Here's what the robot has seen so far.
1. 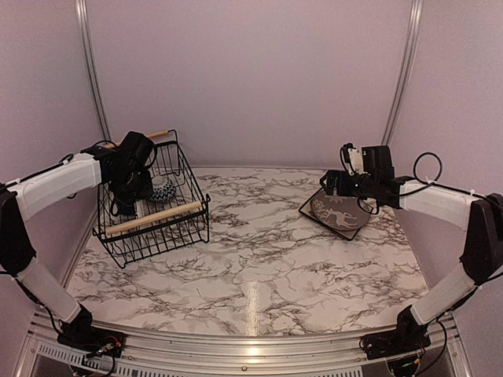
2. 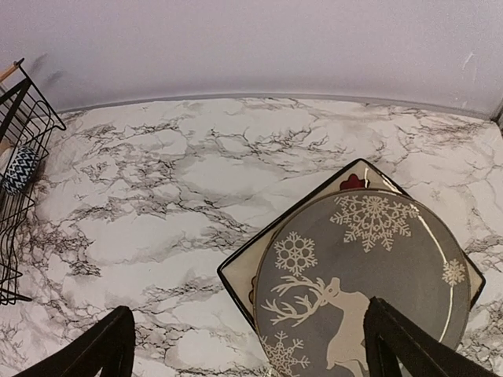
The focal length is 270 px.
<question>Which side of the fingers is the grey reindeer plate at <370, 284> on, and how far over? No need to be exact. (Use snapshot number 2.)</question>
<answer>right by 118 millimeters</answer>
